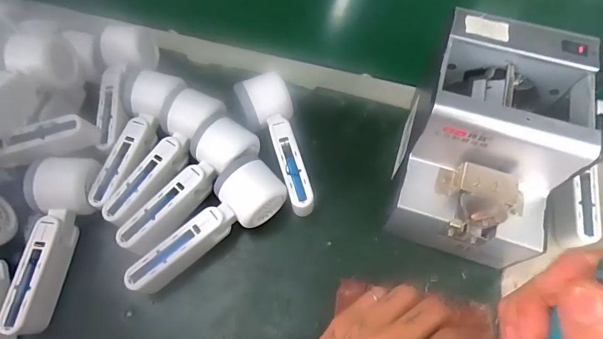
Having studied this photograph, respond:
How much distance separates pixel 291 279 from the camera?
1.180ft

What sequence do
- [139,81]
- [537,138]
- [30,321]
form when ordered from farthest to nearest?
1. [139,81]
2. [30,321]
3. [537,138]

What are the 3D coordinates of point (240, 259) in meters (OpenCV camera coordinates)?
(-0.062, 0.091, 0.372)

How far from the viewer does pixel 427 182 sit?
0.32 m

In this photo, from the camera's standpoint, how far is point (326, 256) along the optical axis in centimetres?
37.2

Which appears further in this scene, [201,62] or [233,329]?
[201,62]

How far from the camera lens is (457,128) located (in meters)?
0.29

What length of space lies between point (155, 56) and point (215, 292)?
0.29 m

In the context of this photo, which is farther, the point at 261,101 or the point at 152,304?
the point at 261,101

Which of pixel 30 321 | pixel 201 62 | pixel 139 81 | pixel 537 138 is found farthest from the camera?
pixel 201 62

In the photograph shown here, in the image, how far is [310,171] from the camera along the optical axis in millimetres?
411

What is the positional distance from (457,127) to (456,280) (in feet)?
0.54

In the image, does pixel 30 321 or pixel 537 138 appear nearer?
pixel 537 138

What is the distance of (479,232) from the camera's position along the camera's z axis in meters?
0.31

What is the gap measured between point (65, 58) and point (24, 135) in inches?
3.95

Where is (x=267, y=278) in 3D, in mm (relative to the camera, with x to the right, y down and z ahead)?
(-33, 107, 361)

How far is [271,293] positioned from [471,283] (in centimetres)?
19.6

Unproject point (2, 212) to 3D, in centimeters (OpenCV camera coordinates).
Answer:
(-28.8, 4.2, 35.4)

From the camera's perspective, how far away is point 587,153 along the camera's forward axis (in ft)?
0.87

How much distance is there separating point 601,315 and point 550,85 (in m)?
0.23

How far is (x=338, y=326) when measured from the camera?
0.28 metres

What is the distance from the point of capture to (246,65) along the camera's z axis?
1.553 feet

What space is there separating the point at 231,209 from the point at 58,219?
160 mm
